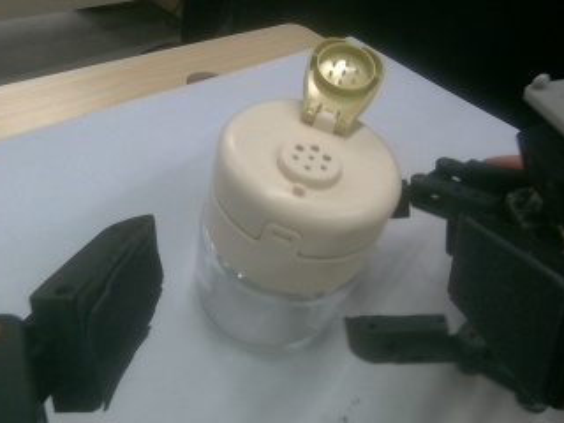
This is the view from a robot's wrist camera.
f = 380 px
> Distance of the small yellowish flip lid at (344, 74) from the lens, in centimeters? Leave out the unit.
17.0
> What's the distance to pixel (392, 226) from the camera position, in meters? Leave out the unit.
0.307
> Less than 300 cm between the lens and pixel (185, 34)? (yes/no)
yes
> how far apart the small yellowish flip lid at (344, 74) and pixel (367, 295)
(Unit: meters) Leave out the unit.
0.148
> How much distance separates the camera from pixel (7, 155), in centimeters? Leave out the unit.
26.2
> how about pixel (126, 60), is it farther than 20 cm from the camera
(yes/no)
yes
